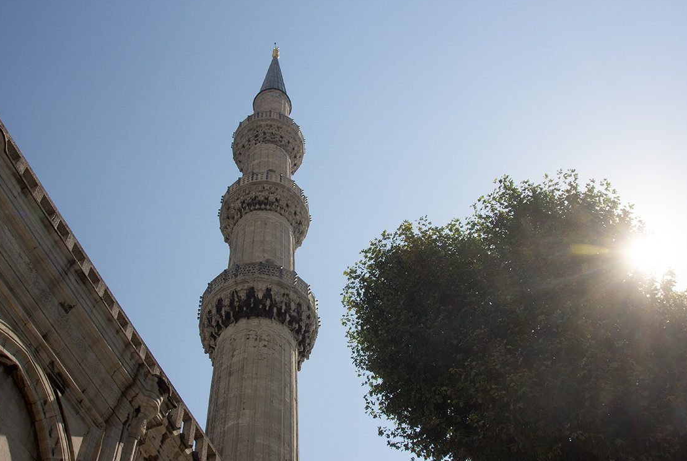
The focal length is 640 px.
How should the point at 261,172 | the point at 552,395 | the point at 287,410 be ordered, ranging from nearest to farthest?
the point at 552,395, the point at 287,410, the point at 261,172

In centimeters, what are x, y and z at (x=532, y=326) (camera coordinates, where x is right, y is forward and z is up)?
(433, 1457, -221)

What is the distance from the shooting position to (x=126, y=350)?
10939 mm

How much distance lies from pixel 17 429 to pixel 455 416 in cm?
898

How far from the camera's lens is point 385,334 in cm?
1596

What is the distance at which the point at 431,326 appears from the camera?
50.5ft

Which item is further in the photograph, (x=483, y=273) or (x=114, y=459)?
(x=483, y=273)

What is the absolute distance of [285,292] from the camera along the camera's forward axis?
979 inches

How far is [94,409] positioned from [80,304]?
1673 mm

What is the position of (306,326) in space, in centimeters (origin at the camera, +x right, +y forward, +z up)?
(-149, 2541, -385)

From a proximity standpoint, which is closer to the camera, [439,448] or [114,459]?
[114,459]

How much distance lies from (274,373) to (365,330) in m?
6.89

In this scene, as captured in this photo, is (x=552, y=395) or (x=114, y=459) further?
(x=552, y=395)

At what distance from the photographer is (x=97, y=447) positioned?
9855 millimetres

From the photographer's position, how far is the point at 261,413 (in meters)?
21.2

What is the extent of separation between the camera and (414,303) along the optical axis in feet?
53.7

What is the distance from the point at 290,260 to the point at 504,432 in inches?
619

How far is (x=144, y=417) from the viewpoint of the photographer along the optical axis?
10754 mm

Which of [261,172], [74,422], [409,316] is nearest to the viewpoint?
[74,422]

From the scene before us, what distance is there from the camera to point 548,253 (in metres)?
15.7

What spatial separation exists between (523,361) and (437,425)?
2.42 metres

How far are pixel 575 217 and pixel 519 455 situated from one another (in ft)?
21.8

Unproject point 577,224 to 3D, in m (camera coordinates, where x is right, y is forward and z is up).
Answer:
(6.15, 16.76, 0.15)
